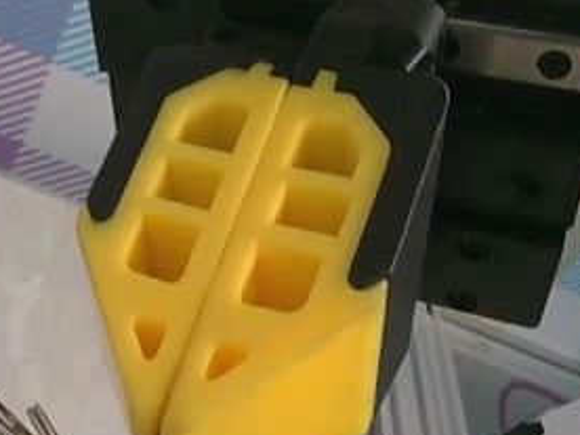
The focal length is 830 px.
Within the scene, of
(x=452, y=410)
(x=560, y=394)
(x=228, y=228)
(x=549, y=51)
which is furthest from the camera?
(x=560, y=394)

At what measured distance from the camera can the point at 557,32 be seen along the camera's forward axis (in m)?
0.153

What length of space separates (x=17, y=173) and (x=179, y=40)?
634mm

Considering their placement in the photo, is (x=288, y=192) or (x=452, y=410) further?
(x=452, y=410)

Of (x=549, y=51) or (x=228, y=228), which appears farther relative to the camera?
(x=549, y=51)

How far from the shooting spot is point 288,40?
151 millimetres

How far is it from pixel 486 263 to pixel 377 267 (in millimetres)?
63

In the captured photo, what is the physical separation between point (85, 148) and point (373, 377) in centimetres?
65.4

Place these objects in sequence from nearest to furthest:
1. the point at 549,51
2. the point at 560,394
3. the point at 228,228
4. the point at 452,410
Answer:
the point at 228,228
the point at 549,51
the point at 452,410
the point at 560,394

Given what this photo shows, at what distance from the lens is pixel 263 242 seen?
0.403ft

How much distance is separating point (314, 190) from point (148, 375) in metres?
0.037

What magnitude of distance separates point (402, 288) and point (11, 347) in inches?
18.65

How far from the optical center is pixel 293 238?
0.123m

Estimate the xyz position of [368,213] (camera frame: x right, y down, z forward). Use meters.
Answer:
(0.011, 0.000, 0.123)

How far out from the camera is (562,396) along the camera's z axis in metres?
0.843

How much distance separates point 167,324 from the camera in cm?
11.8

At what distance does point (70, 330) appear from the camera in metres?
0.585

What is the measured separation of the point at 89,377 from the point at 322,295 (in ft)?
1.570

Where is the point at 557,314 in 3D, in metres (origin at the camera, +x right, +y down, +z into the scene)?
(0.275, 0.101, 0.865)

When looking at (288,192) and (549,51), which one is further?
(549,51)

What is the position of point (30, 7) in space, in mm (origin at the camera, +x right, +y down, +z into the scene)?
(-210, -170, 663)

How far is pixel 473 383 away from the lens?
2.579 feet

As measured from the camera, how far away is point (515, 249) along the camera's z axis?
0.557 ft
